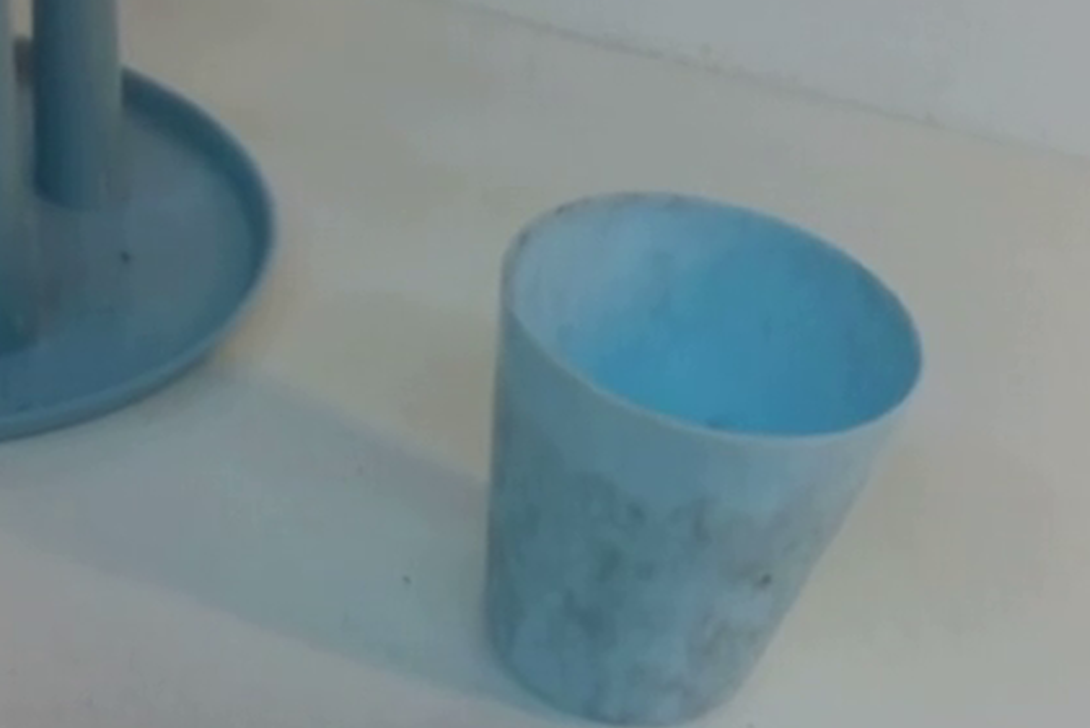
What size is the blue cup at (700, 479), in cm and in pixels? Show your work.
Physical size ≈ 10.6 cm
Opposite edges: (684, 721), (720, 204)
Apparent size = √((720 - 684)² + (721 - 204)²) = 518 px
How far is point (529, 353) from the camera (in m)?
0.27
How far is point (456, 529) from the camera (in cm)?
36.5
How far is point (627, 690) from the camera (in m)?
0.32
